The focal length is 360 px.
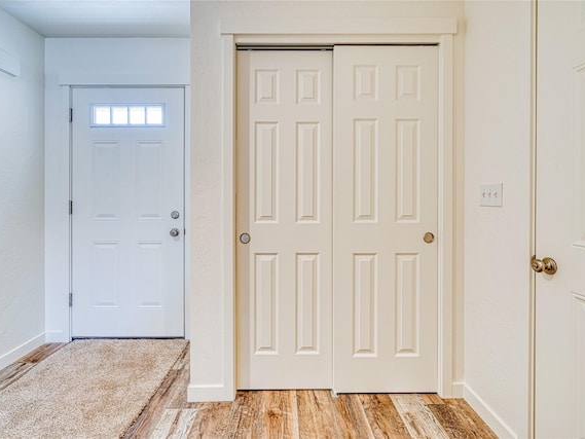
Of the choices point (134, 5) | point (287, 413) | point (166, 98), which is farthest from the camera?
point (166, 98)

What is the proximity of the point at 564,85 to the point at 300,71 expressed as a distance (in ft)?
4.07

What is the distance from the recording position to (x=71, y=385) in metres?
2.19

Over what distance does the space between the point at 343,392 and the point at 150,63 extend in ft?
8.96

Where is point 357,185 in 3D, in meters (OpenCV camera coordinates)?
(0.36, -0.19, 2.01)

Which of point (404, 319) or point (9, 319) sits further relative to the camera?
point (9, 319)

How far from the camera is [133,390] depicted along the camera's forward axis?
6.94 ft

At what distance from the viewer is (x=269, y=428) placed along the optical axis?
5.70 feet

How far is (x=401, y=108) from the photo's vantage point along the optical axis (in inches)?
78.3

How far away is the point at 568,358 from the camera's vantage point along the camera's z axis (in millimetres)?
1308

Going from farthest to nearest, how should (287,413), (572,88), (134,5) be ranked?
(134,5) → (287,413) → (572,88)

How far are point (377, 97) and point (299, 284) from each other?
3.72 ft

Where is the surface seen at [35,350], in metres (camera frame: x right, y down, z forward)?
(-1.92, 0.98, 2.74)

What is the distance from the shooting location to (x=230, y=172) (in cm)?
196

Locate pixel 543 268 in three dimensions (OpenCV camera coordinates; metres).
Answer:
(0.99, 0.20, 1.40)

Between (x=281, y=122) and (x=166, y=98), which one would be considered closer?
(x=281, y=122)

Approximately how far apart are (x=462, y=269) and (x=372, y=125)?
3.10 feet

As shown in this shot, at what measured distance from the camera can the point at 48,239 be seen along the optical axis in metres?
2.89

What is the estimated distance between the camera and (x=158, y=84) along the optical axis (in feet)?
9.32

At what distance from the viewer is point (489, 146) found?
5.76 feet

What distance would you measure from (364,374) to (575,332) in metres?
1.08

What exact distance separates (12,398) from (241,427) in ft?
4.43
